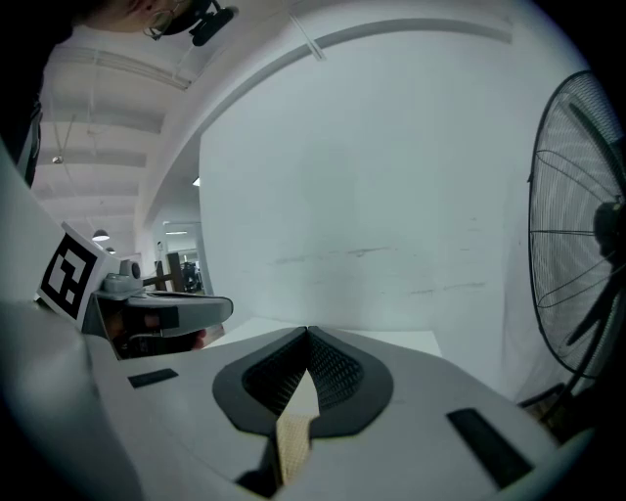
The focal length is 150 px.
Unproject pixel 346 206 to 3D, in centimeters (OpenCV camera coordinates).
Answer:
(11.9, -15.1, 47.9)

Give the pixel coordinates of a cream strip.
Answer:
(292, 427)

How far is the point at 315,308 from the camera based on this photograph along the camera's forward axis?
0.562 metres

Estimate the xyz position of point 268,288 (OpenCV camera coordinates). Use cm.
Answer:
(-19.9, 16.9, 66.0)

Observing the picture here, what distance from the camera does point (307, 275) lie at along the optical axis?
1.856 ft

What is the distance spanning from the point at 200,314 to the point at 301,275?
0.468 meters

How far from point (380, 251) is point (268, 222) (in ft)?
1.526

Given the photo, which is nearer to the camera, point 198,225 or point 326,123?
point 326,123

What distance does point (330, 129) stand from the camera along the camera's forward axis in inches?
18.49

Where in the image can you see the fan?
(583, 245)

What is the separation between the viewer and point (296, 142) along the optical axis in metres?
0.534

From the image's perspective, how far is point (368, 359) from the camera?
59 mm

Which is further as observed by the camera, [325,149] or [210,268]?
[210,268]

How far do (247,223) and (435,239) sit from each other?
0.764 m

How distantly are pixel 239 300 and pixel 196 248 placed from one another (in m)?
4.006

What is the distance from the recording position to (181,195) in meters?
2.936

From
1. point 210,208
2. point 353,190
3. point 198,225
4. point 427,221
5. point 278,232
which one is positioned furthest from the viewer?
point 198,225

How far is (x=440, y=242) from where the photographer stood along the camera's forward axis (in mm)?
361

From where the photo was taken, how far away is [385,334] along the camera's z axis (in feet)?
1.402
